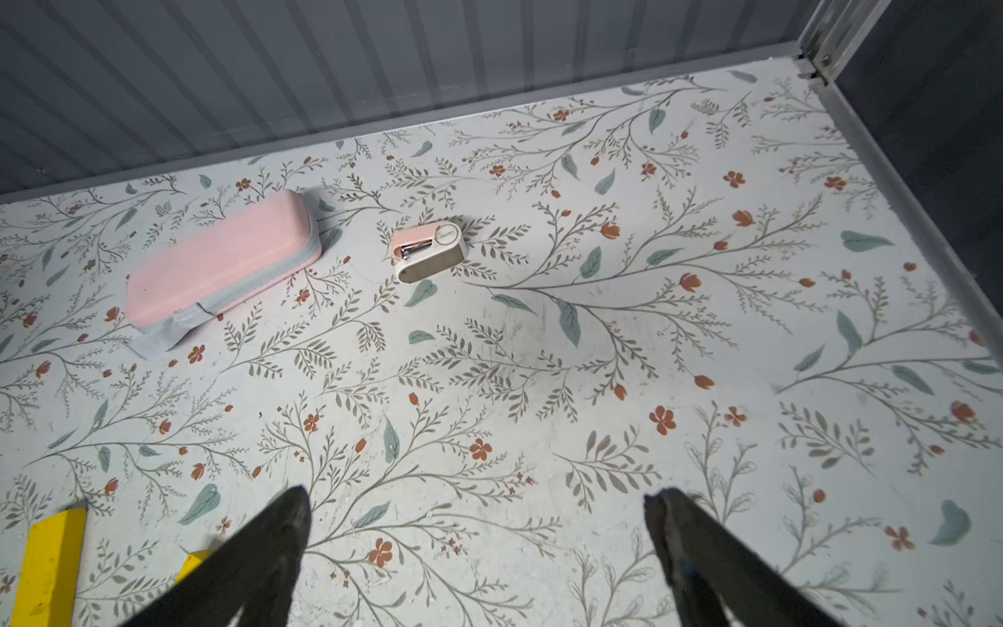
* **the pale pink case width estimate:** 7.2 centimeters.
* **the small stapler observed depth:** 29.4 centimeters.
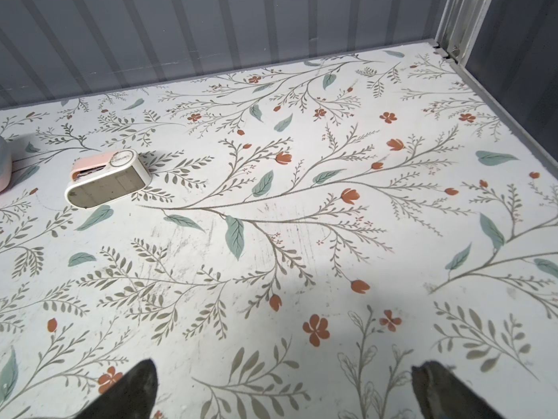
* **the small white-and-pink gadget width estimate:** 4.0 centimeters.
* **the small white-and-pink gadget observed depth:** 22.8 centimeters.
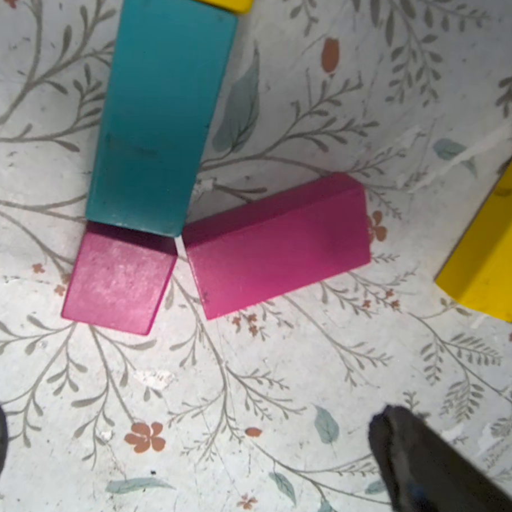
* **the short magenta block @ (119, 283) width estimate:** 2.9 centimeters.
* **the longer magenta block @ (277, 244) observed depth:** 12.3 centimeters.
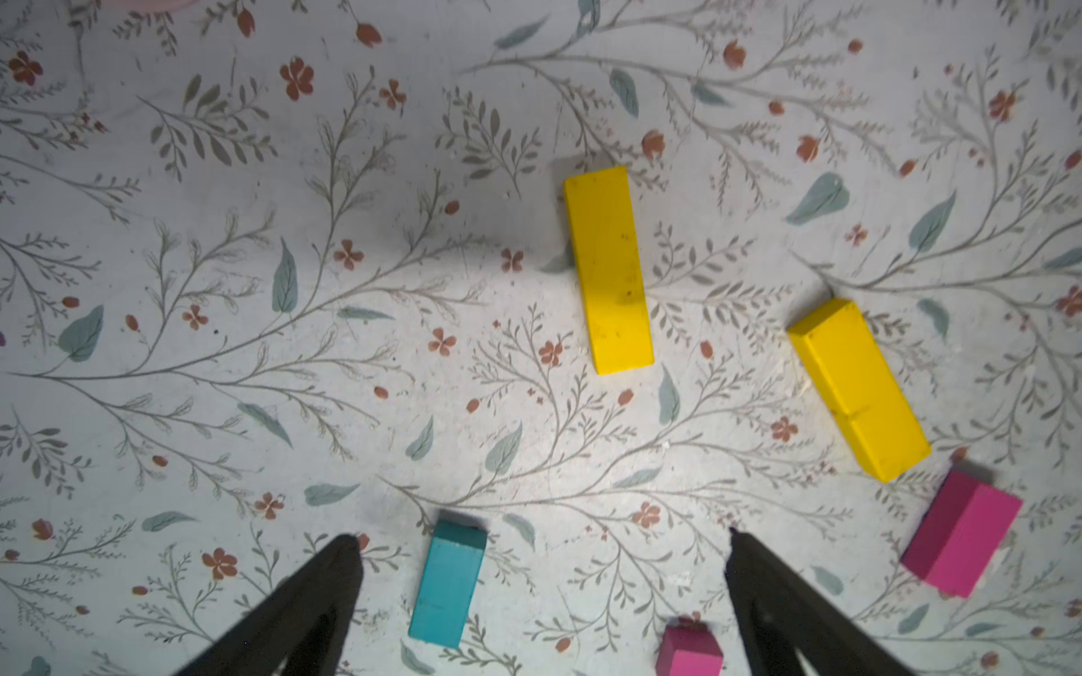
* **the teal block @ (448, 585) width estimate:** 2.9 centimeters.
* **the teal block @ (448, 585) observed depth:** 20.1 centimeters.
